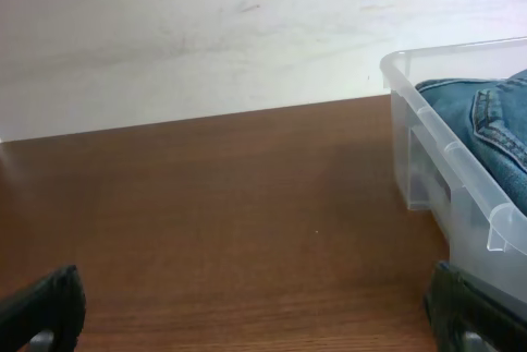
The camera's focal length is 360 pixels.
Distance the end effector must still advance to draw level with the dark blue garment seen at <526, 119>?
That'd be 14.9 centimetres.
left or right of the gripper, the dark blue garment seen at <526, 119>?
Hmm, right.
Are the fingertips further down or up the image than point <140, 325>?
In the image, the fingertips appear further up.
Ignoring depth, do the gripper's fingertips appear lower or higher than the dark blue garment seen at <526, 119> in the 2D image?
In the 2D image, the gripper's fingertips appear lower than the dark blue garment seen at <526, 119>.
